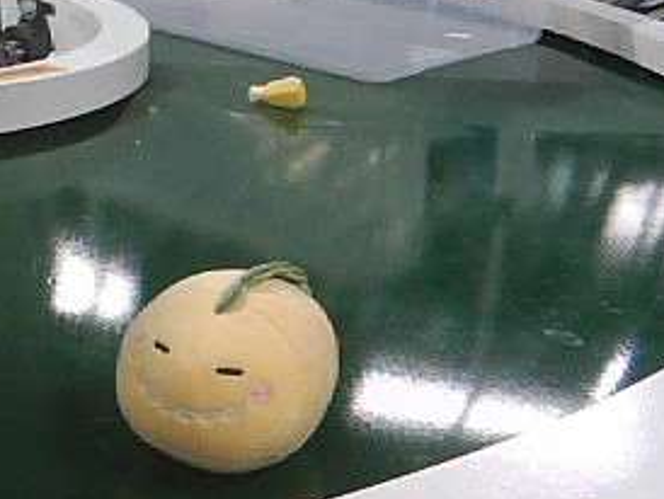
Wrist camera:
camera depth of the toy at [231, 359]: 42 centimetres
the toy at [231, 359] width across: 8 centimetres
